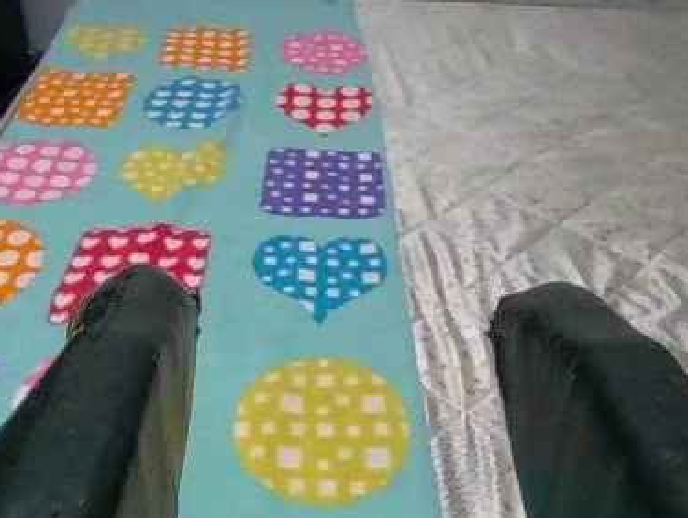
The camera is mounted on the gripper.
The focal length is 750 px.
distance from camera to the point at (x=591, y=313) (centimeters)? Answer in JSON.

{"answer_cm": 9.0}

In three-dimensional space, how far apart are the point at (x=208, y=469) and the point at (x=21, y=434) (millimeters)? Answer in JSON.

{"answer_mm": 475}

